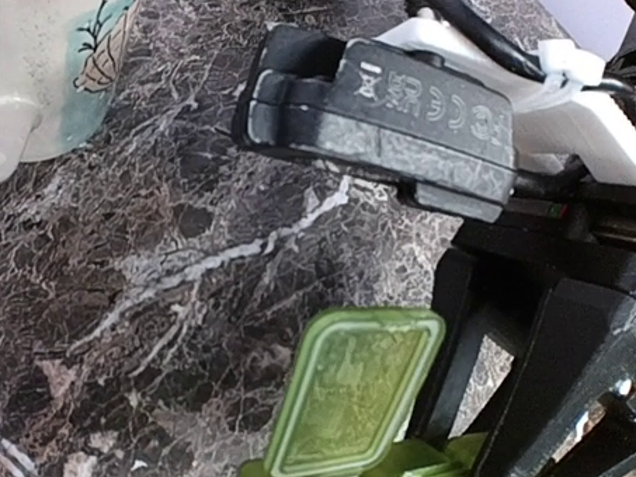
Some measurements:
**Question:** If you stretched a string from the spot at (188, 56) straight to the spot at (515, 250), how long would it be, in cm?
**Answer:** 18.6

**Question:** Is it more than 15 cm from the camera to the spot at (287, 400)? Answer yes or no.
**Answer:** no

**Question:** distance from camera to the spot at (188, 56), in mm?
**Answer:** 228

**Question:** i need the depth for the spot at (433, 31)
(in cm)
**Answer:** 7.8

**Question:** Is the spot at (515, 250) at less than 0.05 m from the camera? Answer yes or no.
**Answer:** no

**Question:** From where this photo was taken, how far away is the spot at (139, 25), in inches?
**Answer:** 8.7

